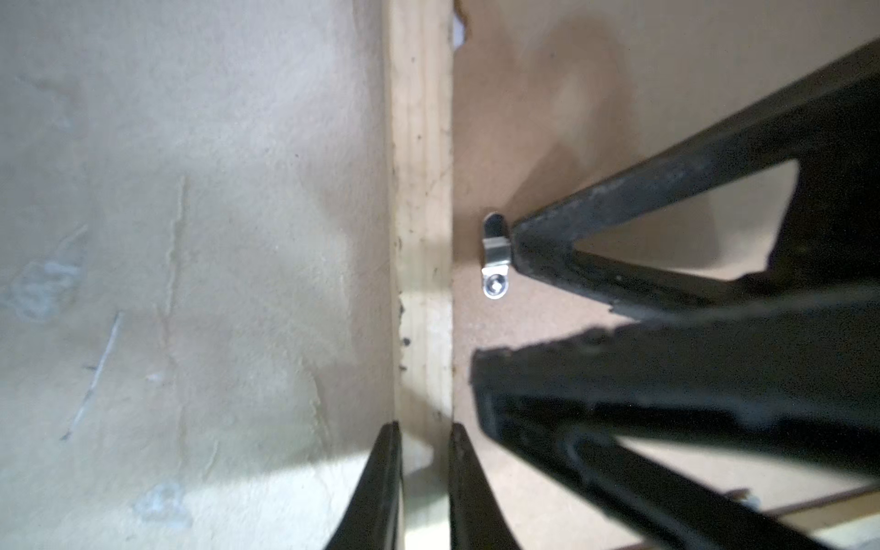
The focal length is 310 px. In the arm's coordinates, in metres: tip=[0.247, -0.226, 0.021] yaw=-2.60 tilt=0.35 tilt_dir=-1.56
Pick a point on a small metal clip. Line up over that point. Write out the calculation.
Small metal clip: pixel (495, 258)
Spot straight below the gripper: (420, 444)
Error right in the image: about 0.024 m
Error up in the image: about 0.052 m
Image right, in the arm's axes = (cos(yaw), sin(yaw)) = (cos(-2.60), sin(-2.60)) = (-0.857, -0.516)
Image up, in the arm's axes = (-sin(yaw), cos(yaw)) = (0.516, -0.857)
Move = error right * image right + error up * image up = 0.024 * (-0.857, -0.516) + 0.052 * (0.516, -0.857) = (0.006, -0.057) m
Target = tip + move = (0.247, -0.226) + (0.006, -0.057) = (0.253, -0.283) m
Distance to move = sqrt(0.006^2 + (-0.057)^2) = 0.057 m
Lined up before moving (within 0.02 m)? 0.057 >= 0.02, so no
